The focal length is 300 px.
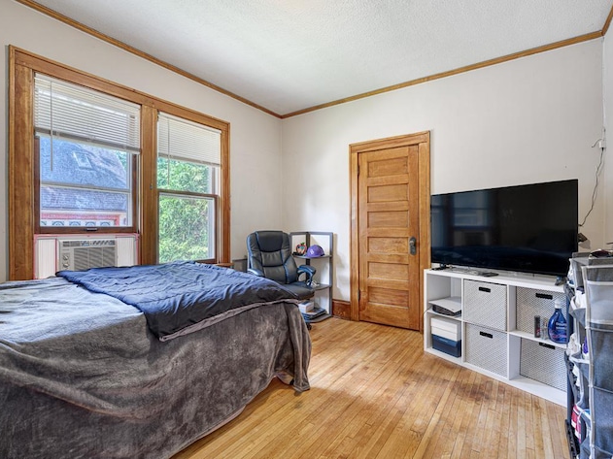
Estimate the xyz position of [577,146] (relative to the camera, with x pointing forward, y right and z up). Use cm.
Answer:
(251, 222, 69)

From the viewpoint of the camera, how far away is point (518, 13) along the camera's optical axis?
7.33ft

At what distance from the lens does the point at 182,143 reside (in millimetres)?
3171

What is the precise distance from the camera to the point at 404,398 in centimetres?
204

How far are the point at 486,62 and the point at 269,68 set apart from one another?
2088 mm

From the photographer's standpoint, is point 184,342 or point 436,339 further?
point 436,339

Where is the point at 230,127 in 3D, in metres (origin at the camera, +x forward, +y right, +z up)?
(3.66, -0.91, 1.23)

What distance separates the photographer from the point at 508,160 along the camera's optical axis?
2.80m

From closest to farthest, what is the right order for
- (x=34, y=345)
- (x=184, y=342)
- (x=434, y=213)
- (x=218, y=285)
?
(x=34, y=345) → (x=184, y=342) → (x=218, y=285) → (x=434, y=213)

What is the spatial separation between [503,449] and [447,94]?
9.84ft

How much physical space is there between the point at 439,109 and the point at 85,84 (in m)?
3.25

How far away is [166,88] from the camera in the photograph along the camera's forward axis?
3001mm

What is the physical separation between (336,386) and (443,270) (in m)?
1.46

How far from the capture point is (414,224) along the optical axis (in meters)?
3.33

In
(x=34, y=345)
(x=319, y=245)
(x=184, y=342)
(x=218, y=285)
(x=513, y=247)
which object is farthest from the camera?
(x=319, y=245)

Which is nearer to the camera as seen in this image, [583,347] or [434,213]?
[583,347]

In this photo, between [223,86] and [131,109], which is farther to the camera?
[223,86]

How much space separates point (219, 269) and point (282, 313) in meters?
0.71

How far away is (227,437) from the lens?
1.65 m

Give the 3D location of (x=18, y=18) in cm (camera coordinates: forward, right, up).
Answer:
(211, -201, 147)

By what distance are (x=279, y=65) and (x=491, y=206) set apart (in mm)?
2344

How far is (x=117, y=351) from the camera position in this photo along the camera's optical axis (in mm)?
1277

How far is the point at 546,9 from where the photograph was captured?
219 cm
